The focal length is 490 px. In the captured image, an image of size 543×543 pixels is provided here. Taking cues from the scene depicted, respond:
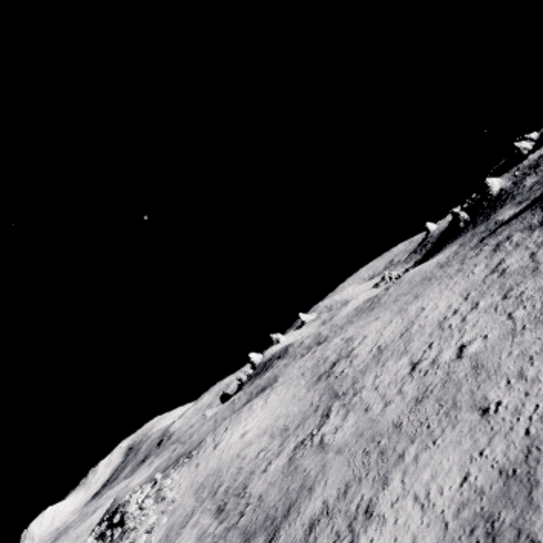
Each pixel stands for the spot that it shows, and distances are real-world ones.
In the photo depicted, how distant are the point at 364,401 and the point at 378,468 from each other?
8485 mm

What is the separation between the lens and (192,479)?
1423 inches

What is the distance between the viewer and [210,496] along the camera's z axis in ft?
104

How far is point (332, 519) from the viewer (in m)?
20.0

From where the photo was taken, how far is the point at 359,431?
26.4 m

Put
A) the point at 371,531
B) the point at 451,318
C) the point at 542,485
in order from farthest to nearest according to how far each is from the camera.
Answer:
the point at 451,318 → the point at 371,531 → the point at 542,485

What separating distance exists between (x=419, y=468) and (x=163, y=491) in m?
24.4

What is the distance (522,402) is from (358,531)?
779cm

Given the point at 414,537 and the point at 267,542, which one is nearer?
the point at 414,537

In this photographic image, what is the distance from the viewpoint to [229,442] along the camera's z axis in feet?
126

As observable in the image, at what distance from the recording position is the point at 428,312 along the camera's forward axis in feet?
125

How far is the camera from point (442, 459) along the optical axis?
19.2 metres

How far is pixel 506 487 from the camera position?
51.2 feet

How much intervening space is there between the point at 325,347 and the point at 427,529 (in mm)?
38034

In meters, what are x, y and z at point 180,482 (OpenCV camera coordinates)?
(-7.33, 17.12, 37.09)

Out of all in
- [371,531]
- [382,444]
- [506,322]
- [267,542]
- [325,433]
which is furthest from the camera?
[325,433]

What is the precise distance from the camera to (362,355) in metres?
39.3

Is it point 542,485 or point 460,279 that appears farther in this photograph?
point 460,279

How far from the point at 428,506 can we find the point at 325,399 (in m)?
17.9

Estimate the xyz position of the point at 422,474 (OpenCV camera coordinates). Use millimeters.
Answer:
(5699, 7912, 19062)

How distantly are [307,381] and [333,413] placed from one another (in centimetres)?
1096

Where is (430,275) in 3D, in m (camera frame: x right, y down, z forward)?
(15.69, 0.91, 53.50)

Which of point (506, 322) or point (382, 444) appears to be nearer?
point (382, 444)
